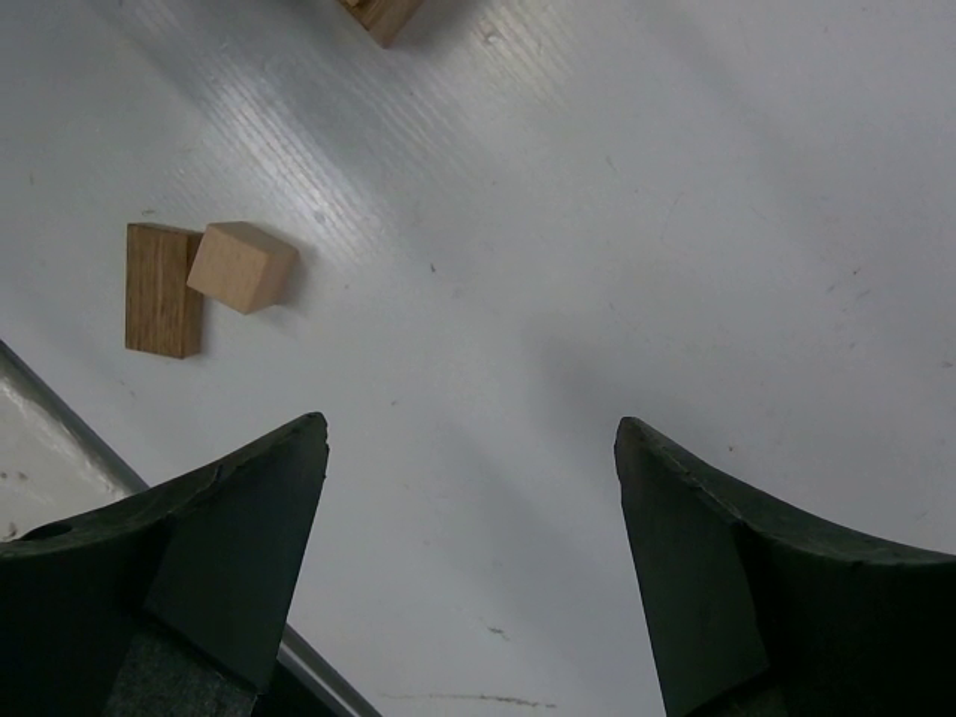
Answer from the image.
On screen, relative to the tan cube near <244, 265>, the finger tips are lower.
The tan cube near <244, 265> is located 14.9cm from the end effector's fingertips.
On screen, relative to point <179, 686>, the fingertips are higher.
